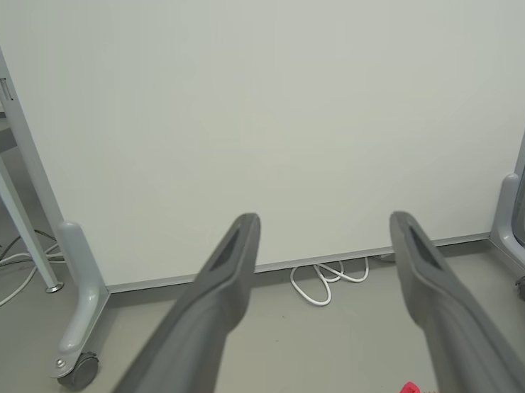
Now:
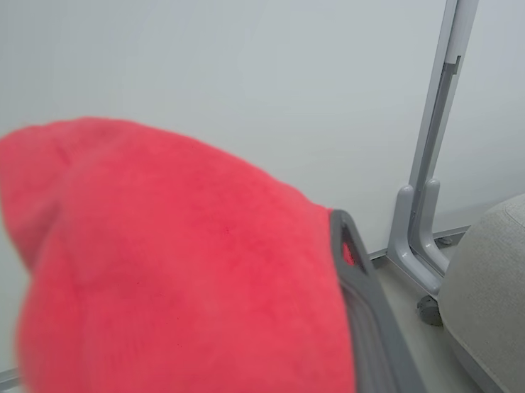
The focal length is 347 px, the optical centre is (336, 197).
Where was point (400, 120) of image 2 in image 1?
[507, 114]
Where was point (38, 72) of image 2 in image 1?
[257, 76]
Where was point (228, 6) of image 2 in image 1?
[374, 29]
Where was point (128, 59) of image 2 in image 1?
[308, 67]
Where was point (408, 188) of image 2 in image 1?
[513, 176]
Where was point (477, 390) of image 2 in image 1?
out of view
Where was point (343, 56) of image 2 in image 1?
[457, 60]
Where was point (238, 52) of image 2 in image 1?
[377, 60]
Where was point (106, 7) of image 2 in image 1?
[299, 34]
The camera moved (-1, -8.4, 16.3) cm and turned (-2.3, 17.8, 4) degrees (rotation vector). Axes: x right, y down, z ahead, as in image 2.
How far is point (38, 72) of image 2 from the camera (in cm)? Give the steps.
In image 1: (257, 76)
Lens distortion: too large to triangulate
Depth by eye ≈ 35.9 cm
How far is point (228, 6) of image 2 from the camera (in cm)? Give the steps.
In image 1: (374, 29)
Lens distortion: small
With the camera's turn undone = (374, 29) rotated by (2.3, -17.8, -4) degrees = (252, 9)
Disparity in x = 252 - 228 = 24 px
Pixels from centre = 252 - 336 = -84 px
Depth = (focal length × move right - pixels from centre × move ahead) / disparity = (347 × (-1) - (-84) × 16.3) / 24 = (-347 - (-1369.2)) / 24 = 1022.2 / 24 = 42.6 cm
